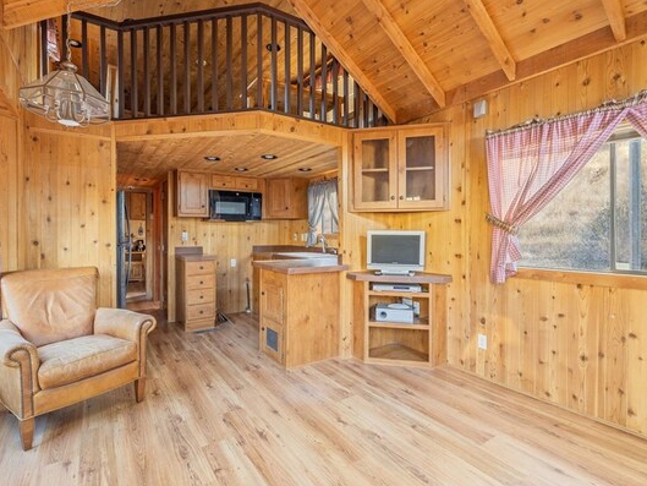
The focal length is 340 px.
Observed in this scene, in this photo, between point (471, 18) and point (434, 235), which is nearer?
point (471, 18)

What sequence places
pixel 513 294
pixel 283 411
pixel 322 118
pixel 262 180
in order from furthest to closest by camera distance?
1. pixel 262 180
2. pixel 322 118
3. pixel 513 294
4. pixel 283 411

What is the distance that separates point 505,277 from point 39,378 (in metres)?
3.31

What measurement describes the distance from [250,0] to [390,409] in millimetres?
4091

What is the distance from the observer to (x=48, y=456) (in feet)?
5.94

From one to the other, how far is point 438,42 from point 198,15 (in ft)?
6.95

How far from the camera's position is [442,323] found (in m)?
3.26

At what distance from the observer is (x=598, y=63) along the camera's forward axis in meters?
2.39

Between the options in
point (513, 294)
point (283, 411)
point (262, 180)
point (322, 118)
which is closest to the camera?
point (283, 411)

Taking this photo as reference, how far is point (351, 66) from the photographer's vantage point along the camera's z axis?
331 cm

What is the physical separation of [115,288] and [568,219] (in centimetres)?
380

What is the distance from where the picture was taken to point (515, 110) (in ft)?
9.21

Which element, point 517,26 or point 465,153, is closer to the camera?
point 517,26

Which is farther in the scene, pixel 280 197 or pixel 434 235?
pixel 280 197

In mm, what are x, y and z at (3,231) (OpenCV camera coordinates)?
(-2371, -81, 2375)

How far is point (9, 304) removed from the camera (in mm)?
2270

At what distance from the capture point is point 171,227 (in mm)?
4679

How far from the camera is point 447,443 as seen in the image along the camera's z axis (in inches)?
81.4

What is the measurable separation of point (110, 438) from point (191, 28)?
3942 millimetres

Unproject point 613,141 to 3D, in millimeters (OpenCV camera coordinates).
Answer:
(1929, -677, 2393)

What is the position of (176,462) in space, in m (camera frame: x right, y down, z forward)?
(-0.81, 1.21, 1.81)

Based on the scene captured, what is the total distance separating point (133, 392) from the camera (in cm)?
257

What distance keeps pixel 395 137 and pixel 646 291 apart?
2156mm
